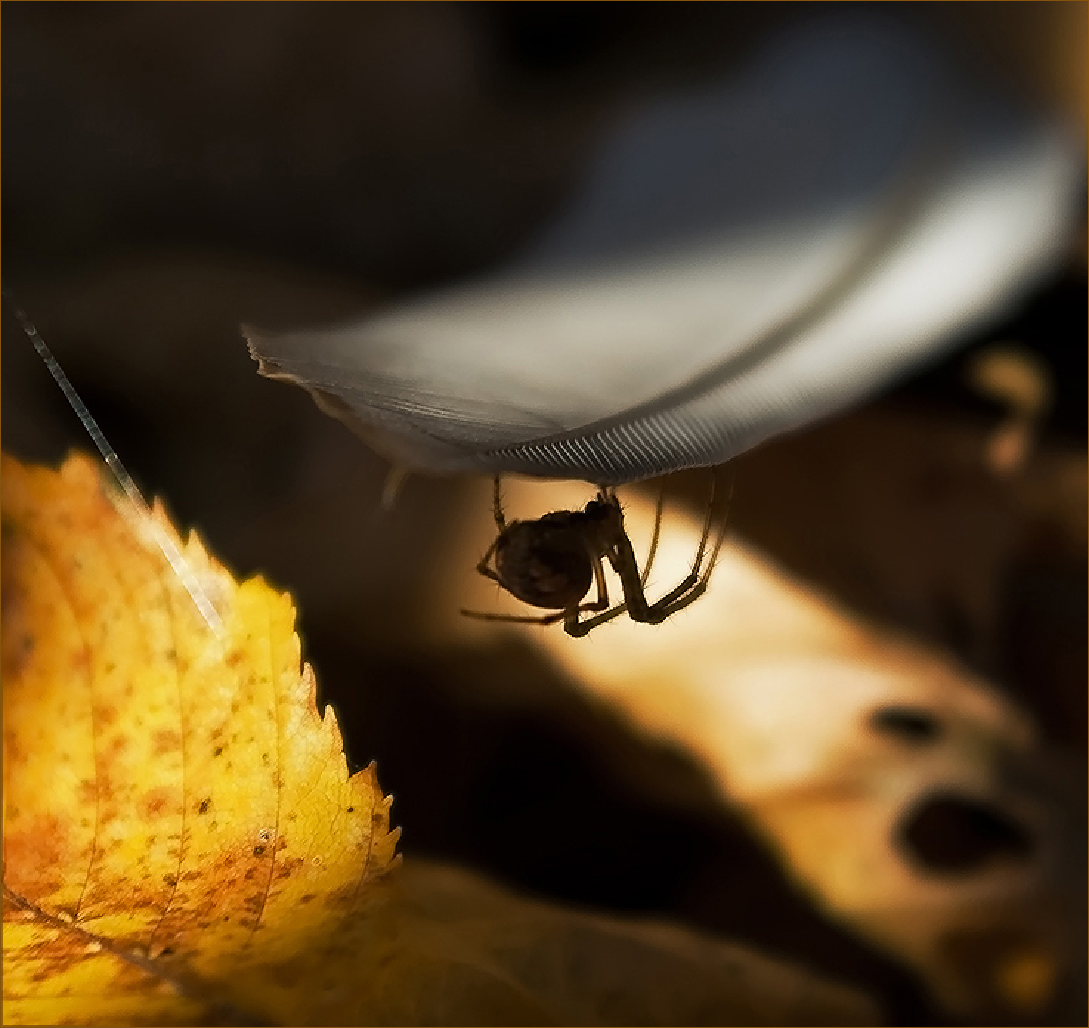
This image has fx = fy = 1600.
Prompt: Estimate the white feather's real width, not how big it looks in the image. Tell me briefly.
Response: The estimated width of the white feather is 0.6 inches.

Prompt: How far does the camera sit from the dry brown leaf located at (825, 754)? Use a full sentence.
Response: The dry brown leaf located at (825, 754) is at a depth of 2.6 inches.

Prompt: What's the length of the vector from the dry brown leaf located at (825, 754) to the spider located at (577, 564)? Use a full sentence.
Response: A string stretched from the dry brown leaf located at (825, 754) to the spider located at (577, 564) would measure 0.7 inches.

